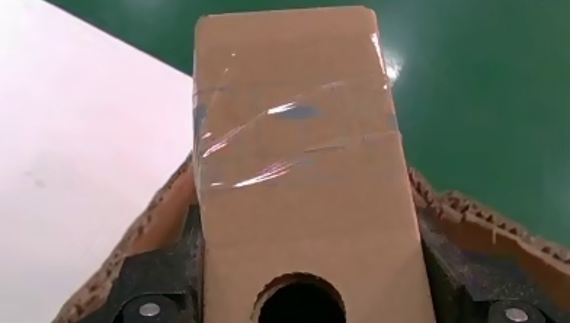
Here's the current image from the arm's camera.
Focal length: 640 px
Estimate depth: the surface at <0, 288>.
510 mm

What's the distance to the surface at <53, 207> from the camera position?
559 mm

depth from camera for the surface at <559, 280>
424 mm

